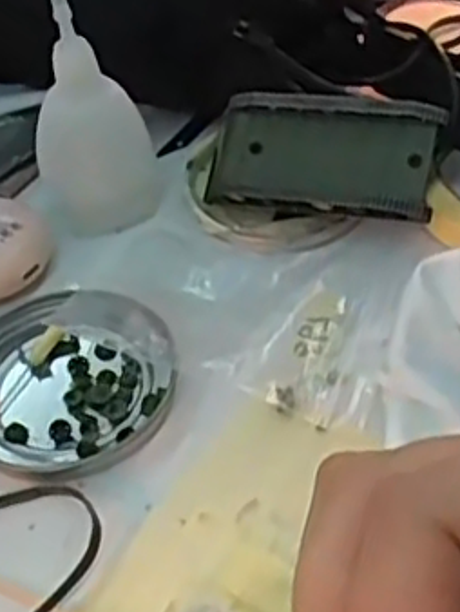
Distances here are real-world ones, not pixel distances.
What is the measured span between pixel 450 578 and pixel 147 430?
0.681 ft

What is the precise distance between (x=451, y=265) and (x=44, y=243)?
6.28 inches

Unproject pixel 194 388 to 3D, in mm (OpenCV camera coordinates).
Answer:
(-12, 28, 347)

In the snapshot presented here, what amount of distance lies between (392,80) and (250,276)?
0.11m

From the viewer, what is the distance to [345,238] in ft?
1.30

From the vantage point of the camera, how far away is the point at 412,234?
39.8 centimetres

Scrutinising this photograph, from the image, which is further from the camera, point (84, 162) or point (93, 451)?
point (84, 162)

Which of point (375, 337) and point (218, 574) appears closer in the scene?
point (218, 574)

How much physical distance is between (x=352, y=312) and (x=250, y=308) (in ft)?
0.12

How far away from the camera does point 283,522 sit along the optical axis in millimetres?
285

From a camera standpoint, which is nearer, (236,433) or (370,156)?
(236,433)

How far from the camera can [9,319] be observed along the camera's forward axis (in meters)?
0.38

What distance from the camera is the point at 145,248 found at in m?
0.41

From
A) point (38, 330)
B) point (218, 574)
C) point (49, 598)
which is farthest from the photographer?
point (38, 330)

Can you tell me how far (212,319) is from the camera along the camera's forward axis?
36.4 cm

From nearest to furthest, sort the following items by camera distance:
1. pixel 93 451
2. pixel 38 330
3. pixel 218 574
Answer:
1. pixel 218 574
2. pixel 93 451
3. pixel 38 330

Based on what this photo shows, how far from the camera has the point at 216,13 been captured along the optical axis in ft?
1.36

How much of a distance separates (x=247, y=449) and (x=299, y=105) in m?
0.14

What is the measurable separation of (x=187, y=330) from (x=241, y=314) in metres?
0.02

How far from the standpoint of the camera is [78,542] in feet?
1.05

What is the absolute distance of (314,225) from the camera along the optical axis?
15.82 inches

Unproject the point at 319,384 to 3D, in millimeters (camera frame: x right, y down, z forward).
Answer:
(31, 27, 349)

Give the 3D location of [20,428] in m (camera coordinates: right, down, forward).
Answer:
(-0.072, 0.042, 0.356)
